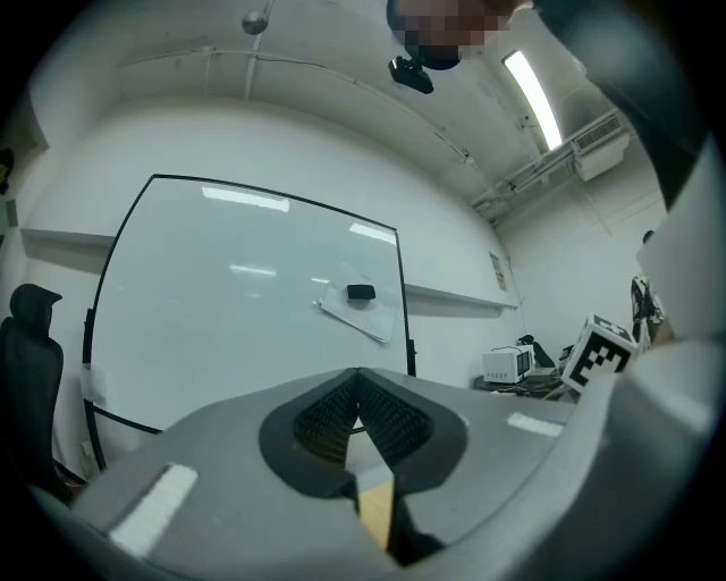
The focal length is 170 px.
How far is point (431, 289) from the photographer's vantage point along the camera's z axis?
3.880 feet

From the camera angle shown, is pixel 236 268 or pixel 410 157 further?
pixel 410 157

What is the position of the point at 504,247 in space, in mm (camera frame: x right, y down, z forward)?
(2795, -805, 2752)

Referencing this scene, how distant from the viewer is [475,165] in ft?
5.831

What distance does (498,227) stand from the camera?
2.870 m

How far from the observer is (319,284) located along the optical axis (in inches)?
23.41

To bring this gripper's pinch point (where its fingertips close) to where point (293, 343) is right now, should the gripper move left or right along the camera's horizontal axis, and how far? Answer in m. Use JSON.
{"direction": "left", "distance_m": 0.220}

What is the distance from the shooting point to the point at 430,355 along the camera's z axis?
3.772ft

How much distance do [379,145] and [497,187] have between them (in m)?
1.992

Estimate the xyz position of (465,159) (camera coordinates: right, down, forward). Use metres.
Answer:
(1.257, -1.573, 1.594)

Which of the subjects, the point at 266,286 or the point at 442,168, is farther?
the point at 442,168

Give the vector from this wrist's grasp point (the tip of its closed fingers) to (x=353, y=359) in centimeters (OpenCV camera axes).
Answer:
(-3.8, 19.2, 45.9)

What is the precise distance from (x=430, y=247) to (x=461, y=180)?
167.8cm

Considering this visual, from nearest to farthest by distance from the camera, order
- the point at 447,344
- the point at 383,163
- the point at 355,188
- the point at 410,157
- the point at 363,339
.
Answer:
the point at 363,339, the point at 355,188, the point at 447,344, the point at 383,163, the point at 410,157

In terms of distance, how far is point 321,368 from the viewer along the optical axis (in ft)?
1.670

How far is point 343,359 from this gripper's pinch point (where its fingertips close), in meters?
0.484

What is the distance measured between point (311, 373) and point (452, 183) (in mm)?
2846

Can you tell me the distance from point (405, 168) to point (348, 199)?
1.175 m

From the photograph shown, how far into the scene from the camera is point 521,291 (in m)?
2.389

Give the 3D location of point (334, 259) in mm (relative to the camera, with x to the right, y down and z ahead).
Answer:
(-109, -115, 656)

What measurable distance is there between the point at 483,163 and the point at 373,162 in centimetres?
185.0

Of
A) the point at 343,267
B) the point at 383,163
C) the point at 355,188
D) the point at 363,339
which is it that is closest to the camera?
the point at 363,339

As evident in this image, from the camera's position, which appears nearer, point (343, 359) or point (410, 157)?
point (343, 359)

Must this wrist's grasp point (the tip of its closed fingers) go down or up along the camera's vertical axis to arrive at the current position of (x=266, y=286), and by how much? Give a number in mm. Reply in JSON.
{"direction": "up", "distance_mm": 61}

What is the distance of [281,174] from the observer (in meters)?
0.856

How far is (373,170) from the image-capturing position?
1337 millimetres

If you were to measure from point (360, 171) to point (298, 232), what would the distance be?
981 millimetres
